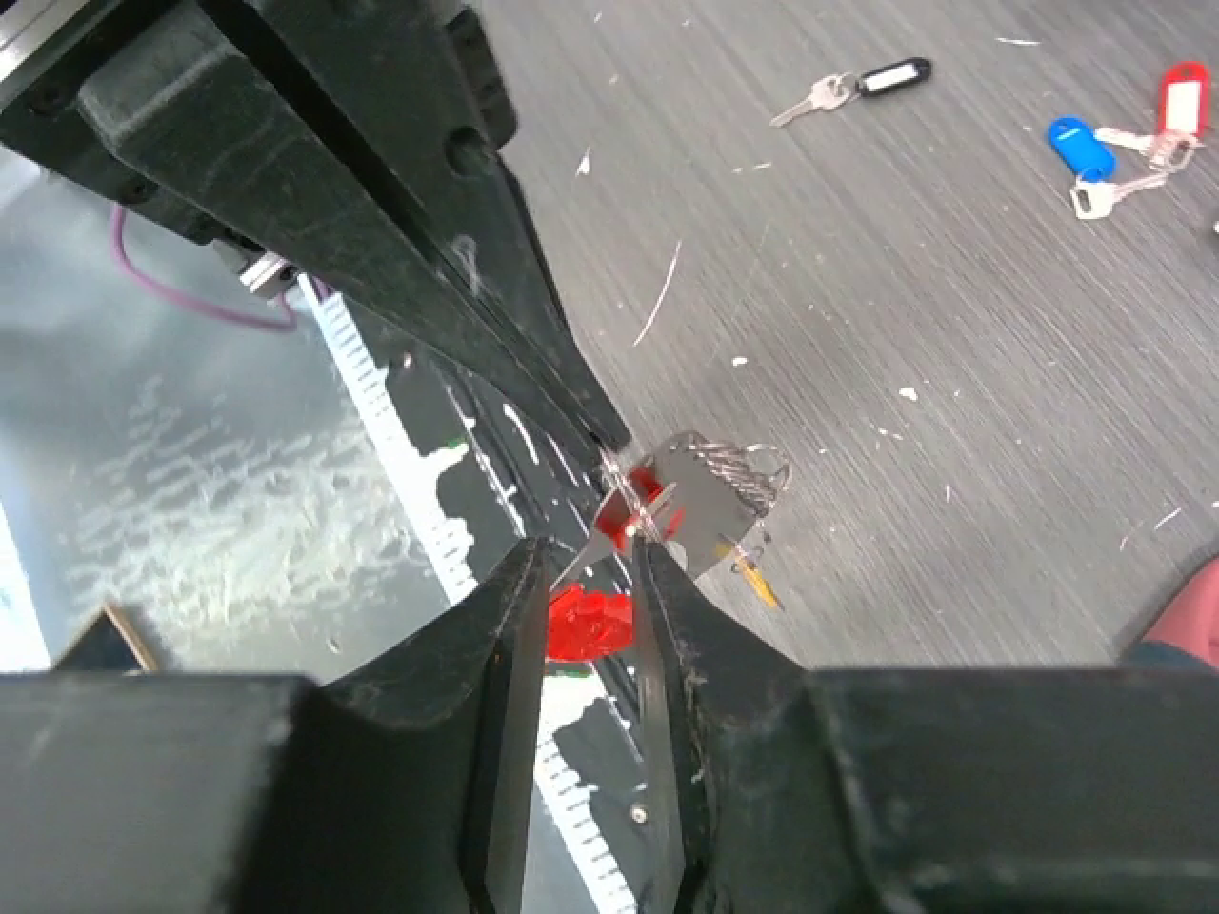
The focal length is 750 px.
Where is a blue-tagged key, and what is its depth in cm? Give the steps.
Position in the image: (1073, 138)
Opposite edges: (1057, 119), (1105, 178)
Size in pixels = √((1105 − 1057)² + (178 − 119)²) = 76 px
Physical size ≈ 4.8 cm
Depth = focal length × physical size ÷ size in pixels = 750 × 4.8 ÷ 76 = 47.4 cm
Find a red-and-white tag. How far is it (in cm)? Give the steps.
Position in the image: (1187, 80)
Opposite edges: (1182, 131), (1186, 61)
Size in pixels = √((1186 − 1182)² + (131 − 61)²) = 70 px
Physical size ≈ 4.2 cm
Depth = focal length × physical size ÷ size in pixels = 750 × 4.2 ÷ 70 = 45.0 cm
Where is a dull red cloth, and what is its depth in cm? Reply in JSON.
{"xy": [1187, 627], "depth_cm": 37.5}
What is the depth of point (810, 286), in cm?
48.6
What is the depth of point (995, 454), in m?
0.441
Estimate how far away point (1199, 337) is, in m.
0.422
